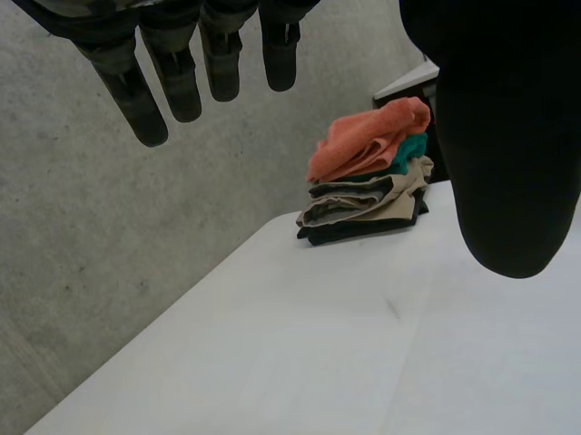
Does the spot at column 103, row 161 sit beyond the 11 in mark from the camera? Answer yes or no.
yes
Does the spot at column 561, row 338 sit beyond the 30 in mark from the camera? Answer yes or no.
no
Does the spot at column 177, row 353 sit beyond the 10 in mark from the camera? Answer yes or no.
yes
Does the spot at column 229, row 313 sit beyond the 13 in mark from the camera? Answer yes or no.
yes
Does the spot at column 396, row 322 sit beyond the 40 in mark from the camera? Answer yes or no.
no
Does the spot at column 477, row 327 sit beyond the 10 in mark from the camera? Answer yes or no.
yes
how far between the spot at column 103, row 161 and the spot at column 477, row 327
Tell me briefly.
About 27.0 in apart.
From where this photo was taken, how far away is the spot at column 370, row 70? Tell me briefly.
Approximately 69.6 in.
